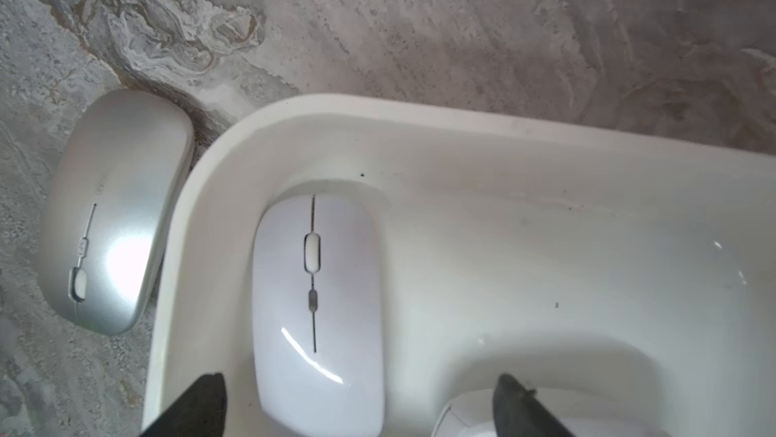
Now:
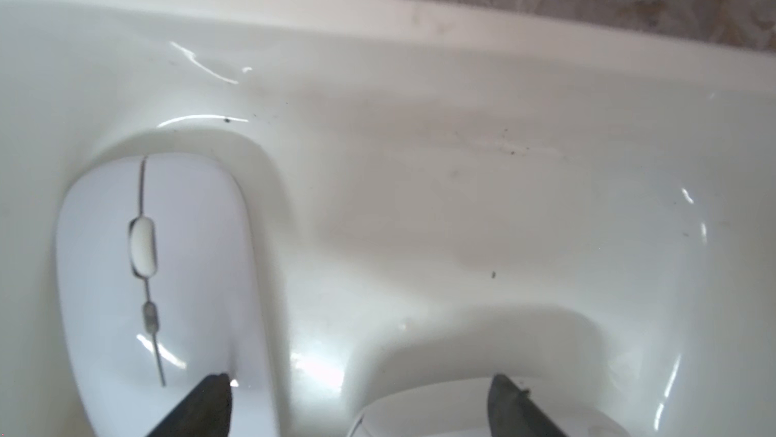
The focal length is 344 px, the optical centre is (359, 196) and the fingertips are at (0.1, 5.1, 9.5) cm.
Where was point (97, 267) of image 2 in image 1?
[280, 263]
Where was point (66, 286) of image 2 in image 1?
[258, 274]
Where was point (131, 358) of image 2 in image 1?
[294, 329]
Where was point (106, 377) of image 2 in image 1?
[274, 341]
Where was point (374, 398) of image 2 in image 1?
[458, 393]
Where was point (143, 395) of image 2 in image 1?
[298, 358]
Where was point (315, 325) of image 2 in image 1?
[415, 332]
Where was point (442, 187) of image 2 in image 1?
[514, 232]
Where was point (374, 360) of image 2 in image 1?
[456, 367]
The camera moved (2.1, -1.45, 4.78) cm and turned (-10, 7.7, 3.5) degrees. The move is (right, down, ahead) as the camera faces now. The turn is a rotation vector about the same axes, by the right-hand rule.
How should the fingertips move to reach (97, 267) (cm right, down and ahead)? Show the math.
Match in image 1: (280, 263)
Lens distortion: small
Corrected for the turn = (280, 263) rotated by (10, -7.7, -3.5) degrees = (234, 210)
Disparity in x = 234 − 97 = 137 px
Pixels from centre = 234 − 359 = -125 px
Depth = (focal length × move right − pixels from centre × move ahead) / disparity = (344 × 2.1 − (-125) × 4.78) / 137 = (722.4 − (-597.5)) / 137 = 1319.9 / 137 = 9.6 cm
Right of the camera = (x − centre x) × depth / focal length = (97 − 359) × 9.6 / 344 = -7.3 cm
Down from the camera = (y − centre y) × depth / focal length = (267 − 196) × 9.6 / 344 = 2.0 cm
Offset = (right, down, depth) − fingertips = (-7.3, 2.0, 9.6) − (0.1, 5.1, 9.5) = (-7.4, -3.1, 0.1) cm
Between the fingers? no
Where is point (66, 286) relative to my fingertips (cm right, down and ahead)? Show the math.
Match in image 1: (258, 274)
Lens distortion: small
Corrected for the turn = (258, 274) rotated by (10, -7.7, -3.5) degrees = (212, 222)
Disparity in x = 212 − 66 = 146 px
Pixels from centre = 212 − 359 = -147 px
Depth = (focal length × move right − pixels from centre × move ahead) / disparity = (344 × 2.1 − (-147) × 4.78) / 146 = (722.4 − (-702.66)) / 146 = 1425.06 / 146 = 9.8 cm
Right of the camera = (x − centre x) × depth / focal length = (66 − 359) × 9.8 / 344 = -8.3 cm
Down from the camera = (y − centre y) × depth / focal length = (286 − 196) × 9.8 / 344 = 2.6 cm
Offset = (right, down, depth) − fingertips = (-8.3, 2.6, 9.8) − (0.1, 5.1, 9.5) = (-8.4, -2.5, 0.3) cm
Between the fingers? no
